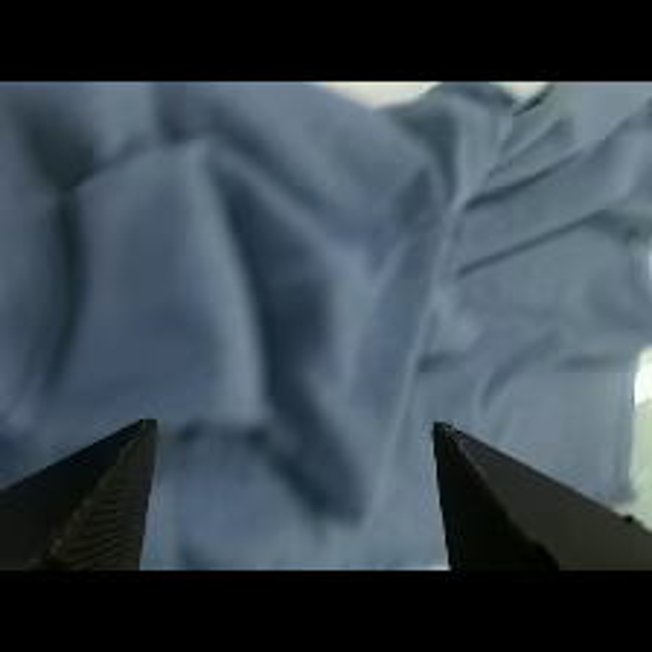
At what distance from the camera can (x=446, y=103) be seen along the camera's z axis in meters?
0.380

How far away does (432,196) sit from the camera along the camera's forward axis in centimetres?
38.6

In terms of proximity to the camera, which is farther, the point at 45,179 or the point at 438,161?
the point at 438,161

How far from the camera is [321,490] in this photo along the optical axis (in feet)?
1.196

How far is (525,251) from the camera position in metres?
0.450

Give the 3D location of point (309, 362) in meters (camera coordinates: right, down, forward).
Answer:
(0.003, 0.012, 0.348)

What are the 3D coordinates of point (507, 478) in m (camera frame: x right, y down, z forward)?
(0.028, 0.020, 0.098)

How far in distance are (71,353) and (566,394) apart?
0.364 metres

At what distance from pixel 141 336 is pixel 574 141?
0.330 metres

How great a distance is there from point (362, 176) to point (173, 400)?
0.148 meters

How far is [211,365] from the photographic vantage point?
12.29 inches

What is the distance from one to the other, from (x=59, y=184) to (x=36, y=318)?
51mm

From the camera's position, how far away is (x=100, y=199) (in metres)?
0.271

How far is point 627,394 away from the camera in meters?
0.562

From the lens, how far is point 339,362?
360 mm

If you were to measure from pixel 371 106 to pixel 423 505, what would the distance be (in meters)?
0.230

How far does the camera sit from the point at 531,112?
1.409ft

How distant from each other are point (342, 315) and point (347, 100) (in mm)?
106

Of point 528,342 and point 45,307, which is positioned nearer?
point 45,307

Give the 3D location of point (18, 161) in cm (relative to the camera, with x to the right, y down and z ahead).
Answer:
(-10.2, -6.3, 25.0)

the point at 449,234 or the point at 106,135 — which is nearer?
the point at 106,135
